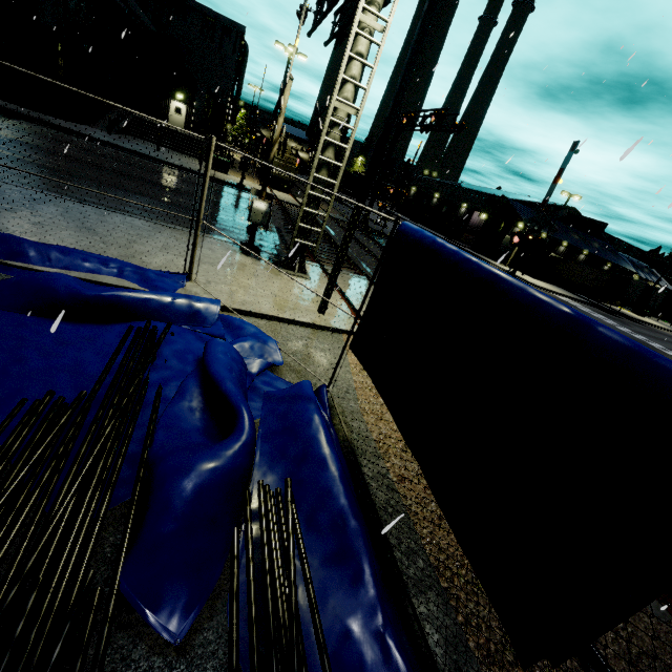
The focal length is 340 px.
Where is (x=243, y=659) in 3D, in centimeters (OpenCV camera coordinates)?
(-72, 253, 262)

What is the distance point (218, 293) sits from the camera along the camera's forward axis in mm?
7824

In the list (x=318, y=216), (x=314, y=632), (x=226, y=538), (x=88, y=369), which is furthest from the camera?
(x=318, y=216)

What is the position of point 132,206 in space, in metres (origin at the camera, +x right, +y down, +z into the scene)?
(-7.45, -4.76, 12.33)

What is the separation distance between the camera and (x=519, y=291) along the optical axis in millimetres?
2656

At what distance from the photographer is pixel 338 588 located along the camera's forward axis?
125 inches

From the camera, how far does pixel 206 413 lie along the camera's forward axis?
14.8 feet

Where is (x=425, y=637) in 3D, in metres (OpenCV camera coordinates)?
(0.81, 2.71, 3.02)

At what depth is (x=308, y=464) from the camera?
4.15 m

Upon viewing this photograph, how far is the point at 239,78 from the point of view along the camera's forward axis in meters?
57.4

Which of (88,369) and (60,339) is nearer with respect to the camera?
(88,369)

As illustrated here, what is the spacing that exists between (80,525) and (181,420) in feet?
4.81

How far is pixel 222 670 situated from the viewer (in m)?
2.54

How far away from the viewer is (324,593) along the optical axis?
313 cm

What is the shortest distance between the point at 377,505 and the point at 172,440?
264 centimetres

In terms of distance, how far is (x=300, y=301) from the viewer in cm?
911

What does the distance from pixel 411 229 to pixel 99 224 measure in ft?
29.0

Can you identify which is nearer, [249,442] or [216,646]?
[216,646]

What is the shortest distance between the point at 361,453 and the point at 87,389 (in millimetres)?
3804

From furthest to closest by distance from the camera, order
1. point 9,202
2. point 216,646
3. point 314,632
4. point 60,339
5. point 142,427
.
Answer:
point 9,202 → point 60,339 → point 142,427 → point 314,632 → point 216,646

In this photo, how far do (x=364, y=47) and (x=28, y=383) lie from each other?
10.1 metres

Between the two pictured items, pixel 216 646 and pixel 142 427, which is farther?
pixel 142 427

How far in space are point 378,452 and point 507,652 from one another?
254 centimetres
